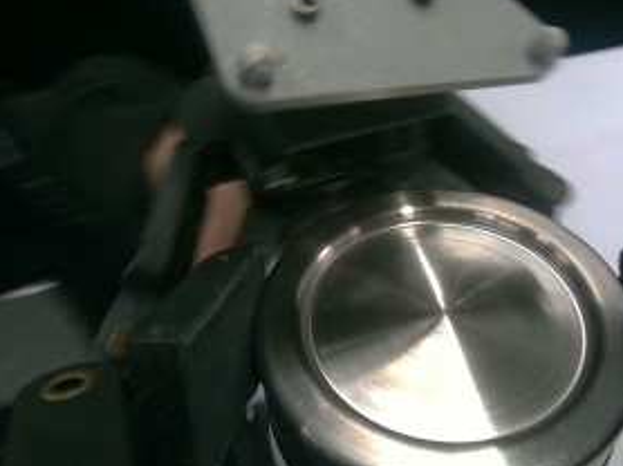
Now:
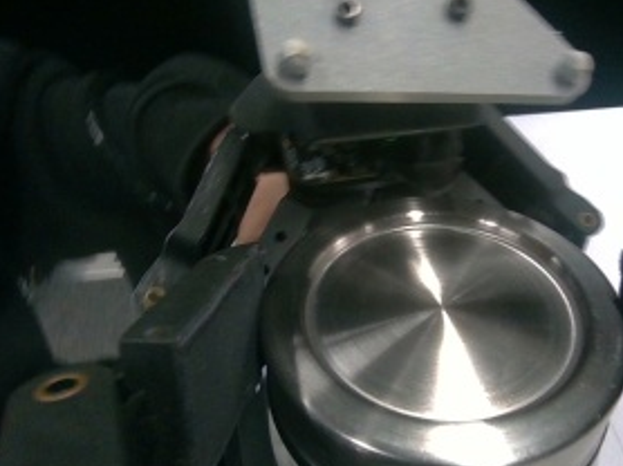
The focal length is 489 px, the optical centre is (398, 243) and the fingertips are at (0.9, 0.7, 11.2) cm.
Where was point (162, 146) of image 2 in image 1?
[90, 161]
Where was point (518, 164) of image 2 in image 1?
[486, 146]
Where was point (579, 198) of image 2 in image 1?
[544, 169]
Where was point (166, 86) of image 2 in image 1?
[83, 95]
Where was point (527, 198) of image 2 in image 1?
[498, 178]
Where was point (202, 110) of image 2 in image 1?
[127, 118]
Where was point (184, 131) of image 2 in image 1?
[112, 142]
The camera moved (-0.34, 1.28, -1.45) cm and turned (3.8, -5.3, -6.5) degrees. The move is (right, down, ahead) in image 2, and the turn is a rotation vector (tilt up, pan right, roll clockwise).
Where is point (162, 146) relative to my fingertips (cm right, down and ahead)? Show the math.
Match in image 1: (90, 161)
Lens distortion: small
Corrected for the turn = (90, 161) rotated by (-3.8, 5.3, 6.5) degrees = (161, 168)
Shift in y = 168 − 146 = 22 px
Pixels from centre = 168 − 243 = -75 px
Depth = (focal length × move down − pixels from centre × move ahead) / shift = (489 × 1.28 − (-75) × (-1.45)) / 22 = (625.92 − 108.75) / 22 = 517.17 / 22 = 23.5 cm
Right of the camera = (x − centre x) × depth / focal length = (162 − 398) × 23.5 / 489 = -11.3 cm
Down from the camera = (y − centre y) × depth / focal length = (146 − 243) × 23.5 / 489 = -4.7 cm
From the fingertips = (right, down, depth) − fingertips = (-11.3, -4.7, 23.5) − (0.9, 0.7, 11.2) = (-12.2, -5.4, 12.3) cm
Between the fingers? no
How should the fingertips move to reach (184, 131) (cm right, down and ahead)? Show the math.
Match in image 1: (112, 142)
Lens distortion: small
Corrected for the turn = (112, 142) rotated by (-3.8, 5.3, 6.5) degrees = (183, 152)
Shift in y = 152 − 131 = 21 px
Pixels from centre = 152 − 243 = -91 px
Depth = (focal length × move down − pixels from centre × move ahead) / shift = (489 × 1.28 − (-91) × (-1.45)) / 21 = (625.92 − 131.95) / 21 = 493.97 / 21 = 23.5 cm
Right of the camera = (x − centre x) × depth / focal length = (184 − 398) × 23.5 / 489 = -10.3 cm
Down from the camera = (y − centre y) × depth / focal length = (131 − 243) × 23.5 / 489 = -5.4 cm
From the fingertips = (right, down, depth) − fingertips = (-10.3, -5.4, 23.5) − (0.9, 0.7, 11.2) = (-11.2, -6.1, 12.3) cm
Between the fingers? no
